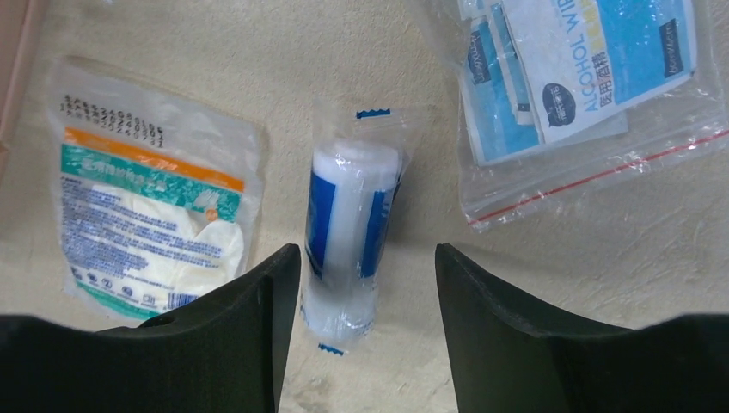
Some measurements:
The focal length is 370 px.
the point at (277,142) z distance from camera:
153 millimeters.
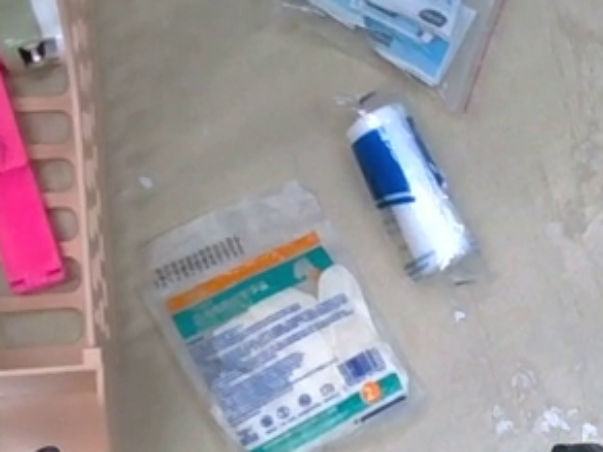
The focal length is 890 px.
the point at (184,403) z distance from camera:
410 millimeters.
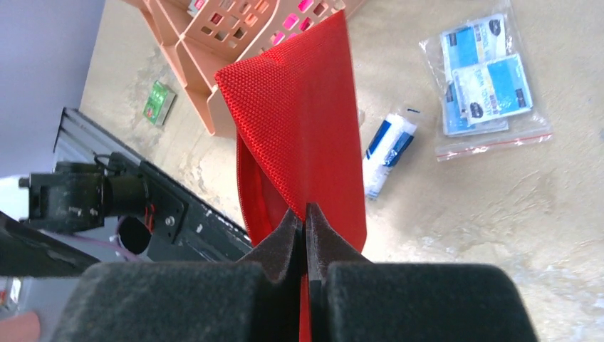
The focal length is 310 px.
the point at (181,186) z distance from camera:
466 millimeters.
